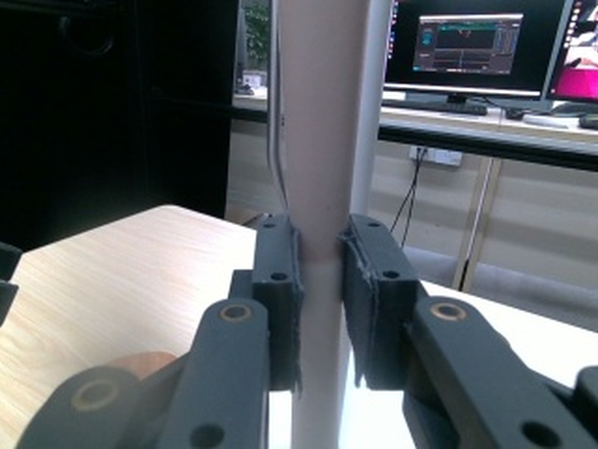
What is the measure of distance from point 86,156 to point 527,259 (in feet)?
5.093

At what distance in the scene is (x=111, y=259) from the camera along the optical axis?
0.520m

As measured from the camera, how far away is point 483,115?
146.6cm

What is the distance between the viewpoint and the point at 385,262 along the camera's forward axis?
0.083 meters

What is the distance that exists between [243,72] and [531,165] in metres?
1.351

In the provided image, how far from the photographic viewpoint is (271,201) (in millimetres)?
1750

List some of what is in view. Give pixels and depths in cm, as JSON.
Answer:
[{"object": "beige spoon", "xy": [318, 141], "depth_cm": 8.6}]

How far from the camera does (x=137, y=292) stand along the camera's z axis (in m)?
0.453

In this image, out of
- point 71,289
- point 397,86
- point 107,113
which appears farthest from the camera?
point 397,86

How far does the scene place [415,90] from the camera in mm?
1668

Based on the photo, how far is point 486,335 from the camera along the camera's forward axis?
0.216 ft

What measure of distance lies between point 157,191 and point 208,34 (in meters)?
0.605

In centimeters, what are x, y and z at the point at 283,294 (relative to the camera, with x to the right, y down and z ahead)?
(-0.3, 1.3, 7.6)

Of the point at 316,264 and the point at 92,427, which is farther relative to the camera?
the point at 316,264

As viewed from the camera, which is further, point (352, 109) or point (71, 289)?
point (71, 289)

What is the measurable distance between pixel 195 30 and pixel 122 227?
939 millimetres

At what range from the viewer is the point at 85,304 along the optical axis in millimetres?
427

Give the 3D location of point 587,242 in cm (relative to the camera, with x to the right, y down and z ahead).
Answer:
(88.8, 5.5, 127.7)
